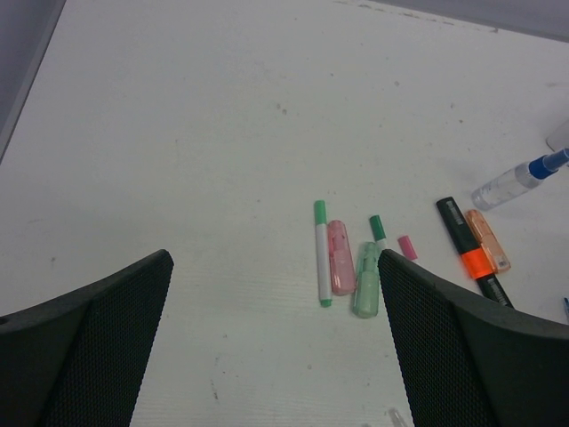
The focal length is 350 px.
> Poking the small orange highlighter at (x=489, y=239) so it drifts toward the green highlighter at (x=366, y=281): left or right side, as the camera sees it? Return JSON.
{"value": "right"}
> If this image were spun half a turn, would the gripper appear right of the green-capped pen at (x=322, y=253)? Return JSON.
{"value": "yes"}
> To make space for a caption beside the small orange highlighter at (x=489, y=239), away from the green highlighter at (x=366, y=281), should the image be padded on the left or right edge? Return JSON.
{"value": "right"}
